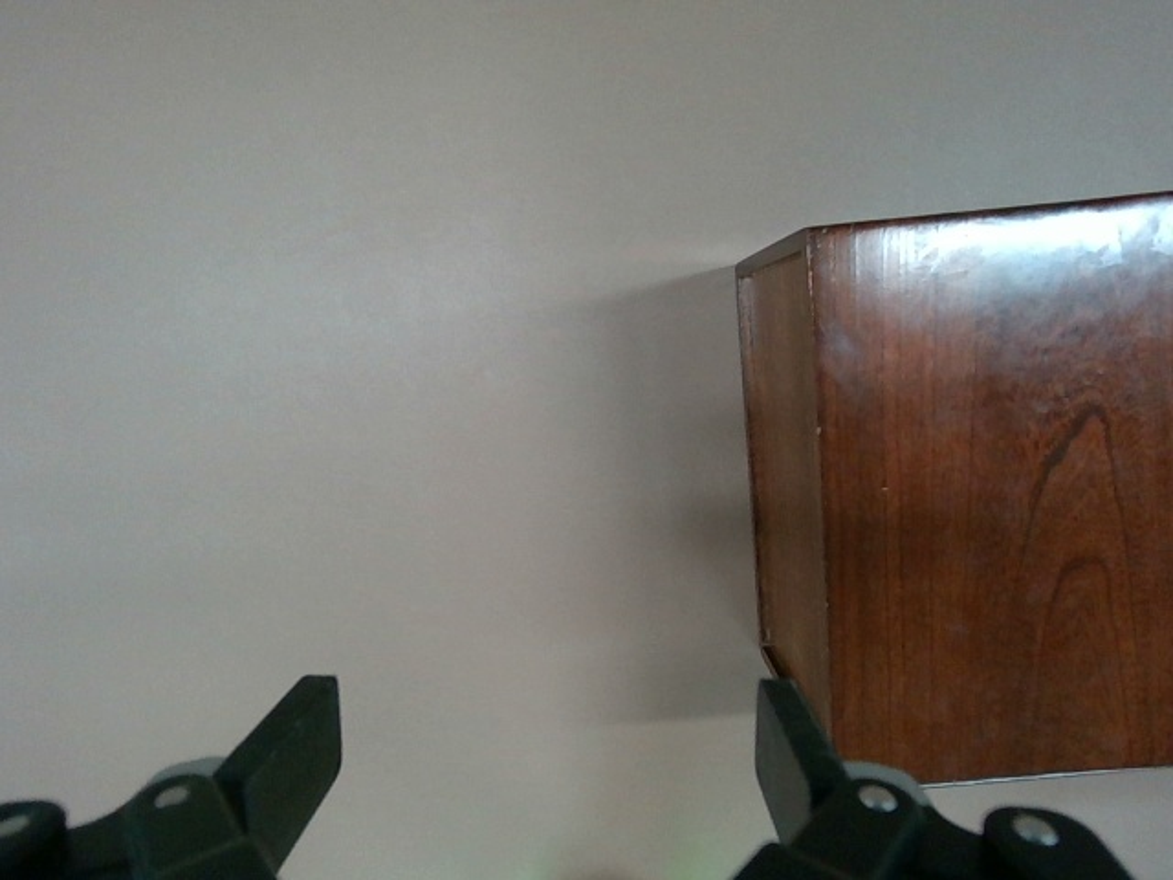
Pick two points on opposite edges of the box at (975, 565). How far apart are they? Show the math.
Actual size: about 33.7 cm
Opposite edges: (952, 214), (989, 776)
Size in pixels = sqrt((989 - 952)^2 + (776 - 214)^2) = 563 px
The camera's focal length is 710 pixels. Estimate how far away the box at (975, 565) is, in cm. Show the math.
Depth = focal length * actual size / size in pixels = 710 * 33.7 / 563 = 42.5 cm
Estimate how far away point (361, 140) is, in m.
0.58
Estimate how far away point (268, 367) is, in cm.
61.3
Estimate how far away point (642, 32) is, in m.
0.57
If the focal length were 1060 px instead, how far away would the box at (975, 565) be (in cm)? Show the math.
Depth = focal length * actual size / size in pixels = 1060 * 33.7 / 563 = 63.4 cm
